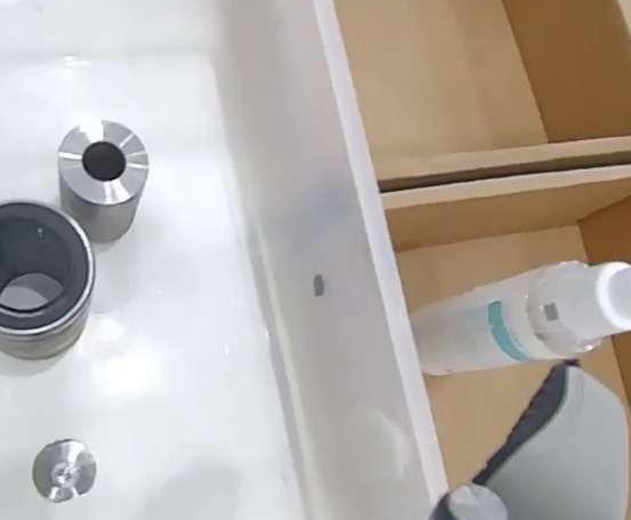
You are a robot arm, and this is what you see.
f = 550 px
What distance is the spray bottle seen at (x=548, y=319) from the camera at?
=> approximately 9.1 inches
From this vantage point, how far off is point (x=405, y=505)?
=> approximately 8.0 inches
How far apart, point to point, are the spray bottle seen at (x=548, y=319) and the silver cylinder seen at (x=100, y=186)?
=> approximately 7.4 inches
If I'm looking through this camera, how far away is point (x=231, y=62)?
=> approximately 12.0 inches
Depth order question: does the small silver disc seen at (x=65, y=470) come after point (x=474, y=519) going away from the camera? Return a boolean.
=> true
Along the viewing direction, how far away is point (x=234, y=229)?
=> approximately 11.6 inches
closer one? point (x=105, y=256) / the bin wall seen at (x=355, y=145)
=> the bin wall seen at (x=355, y=145)
Compute the depth of the silver cylinder seen at (x=100, y=186) in camera coordinates.
=> approximately 8.6 inches
